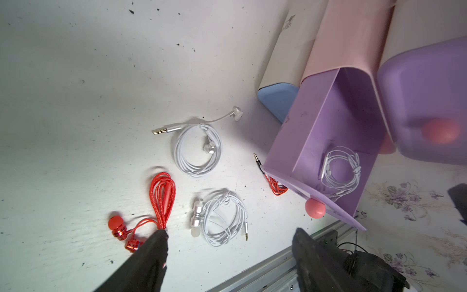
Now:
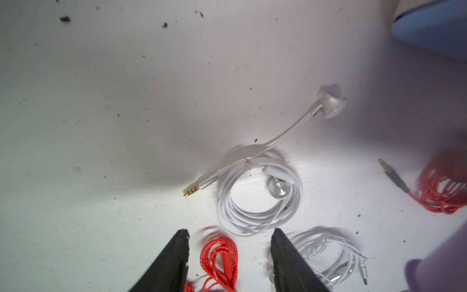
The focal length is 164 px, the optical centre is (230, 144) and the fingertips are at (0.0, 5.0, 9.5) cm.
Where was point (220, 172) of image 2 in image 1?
[181, 126]
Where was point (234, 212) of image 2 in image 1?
[181, 158]
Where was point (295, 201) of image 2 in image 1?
[216, 162]
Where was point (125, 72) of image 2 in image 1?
[149, 49]
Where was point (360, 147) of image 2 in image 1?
[246, 143]
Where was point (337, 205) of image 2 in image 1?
[235, 175]
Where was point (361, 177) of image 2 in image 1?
[246, 161]
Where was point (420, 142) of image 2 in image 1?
[268, 151]
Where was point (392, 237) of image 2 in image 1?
[259, 208]
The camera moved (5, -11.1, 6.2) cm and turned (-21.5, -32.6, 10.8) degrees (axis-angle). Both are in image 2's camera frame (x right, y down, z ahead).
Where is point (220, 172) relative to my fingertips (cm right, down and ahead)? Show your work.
In image 1: (181, 126)
Lens distortion: small
With the camera's turn undone = (181, 126) rotated by (21.5, 32.6, -10.8) degrees = (268, 58)
Disparity in y = 58 − 172 = -114 px
Pixels from centre = 58 − 144 = -86 px
Depth = (focal length × move down − pixels from centre × move ahead) ÷ disparity = (164 × (-11.1) − (-86) × 6.2) ÷ (-114) = (-1820.4 − (-533.2)) ÷ (-114) = -1287.2 ÷ (-114) = 11.3 cm
Right of the camera = (x − centre x) × depth ÷ focal length = (220 − 230) × 11.3 ÷ 164 = -0.7 cm
Down from the camera = (y − centre y) × depth ÷ focal length = (172 − 144) × 11.3 ÷ 164 = 1.9 cm
From the fingertips = (right, down, depth) − fingertips = (-0.7, 1.9, 11.3) − (0.0, 5.0, 9.5) = (-0.7, -3.1, 1.8) cm
If I closed now, would that point be between the fingertips? no
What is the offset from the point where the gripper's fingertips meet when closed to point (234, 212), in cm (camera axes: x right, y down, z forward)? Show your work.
In image 1: (181, 158)
Lens distortion: small
With the camera's turn undone = (181, 158) rotated by (21.5, 32.6, -10.8) degrees = (275, 94)
Disparity in y = 94 − 212 = -118 px
Pixels from centre = 94 − 144 = -50 px
Depth = (focal length × move down − pixels from centre × move ahead) ÷ disparity = (164 × (-11.1) − (-50) × 6.2) ÷ (-118) = (-1820.4 − (-310)) ÷ (-118) = -1510.4 ÷ (-118) = 12.8 cm
Right of the camera ≈ 0.3 cm
Down from the camera ≈ 5.0 cm
From the fingertips = (right, down, depth) − fingertips = (0.3, 5.0, 12.8) − (0.0, 5.0, 9.5) = (0.3, 0.0, 3.3) cm
If I closed now, would that point be between the fingertips? no
